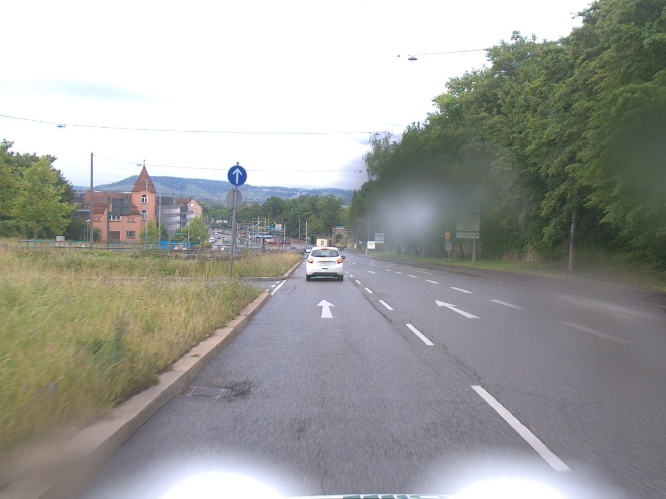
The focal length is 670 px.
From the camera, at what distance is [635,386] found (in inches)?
289

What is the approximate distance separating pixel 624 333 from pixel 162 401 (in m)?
8.62

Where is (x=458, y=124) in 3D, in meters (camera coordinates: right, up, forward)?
(10.95, 10.43, 58.28)

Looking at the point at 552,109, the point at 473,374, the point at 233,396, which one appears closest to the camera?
the point at 233,396

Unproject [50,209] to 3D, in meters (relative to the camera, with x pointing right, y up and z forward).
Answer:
(-31.57, 4.24, 76.64)

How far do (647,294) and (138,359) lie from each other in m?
17.2

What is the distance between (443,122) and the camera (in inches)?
2423

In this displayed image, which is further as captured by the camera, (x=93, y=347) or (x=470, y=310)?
(x=470, y=310)

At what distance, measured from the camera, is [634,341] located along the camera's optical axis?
35.4 ft

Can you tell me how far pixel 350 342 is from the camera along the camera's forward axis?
10637 mm

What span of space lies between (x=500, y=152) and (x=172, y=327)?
3713 cm

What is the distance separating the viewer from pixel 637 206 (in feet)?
71.5

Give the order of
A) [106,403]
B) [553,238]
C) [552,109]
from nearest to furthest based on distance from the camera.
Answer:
[106,403], [553,238], [552,109]

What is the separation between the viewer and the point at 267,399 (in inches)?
272

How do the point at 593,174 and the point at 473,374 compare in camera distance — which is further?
the point at 593,174

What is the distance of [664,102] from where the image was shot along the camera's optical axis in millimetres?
16801

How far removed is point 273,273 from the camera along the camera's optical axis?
30.4m

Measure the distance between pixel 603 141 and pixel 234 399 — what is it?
19021 mm

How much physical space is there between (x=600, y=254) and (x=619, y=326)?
22.5 meters

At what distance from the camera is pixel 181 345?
28.5 ft

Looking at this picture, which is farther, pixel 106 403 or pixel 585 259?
pixel 585 259

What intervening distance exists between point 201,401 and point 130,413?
46.4 inches

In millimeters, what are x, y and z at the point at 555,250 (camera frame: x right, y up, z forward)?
(13299, -63, 39559)
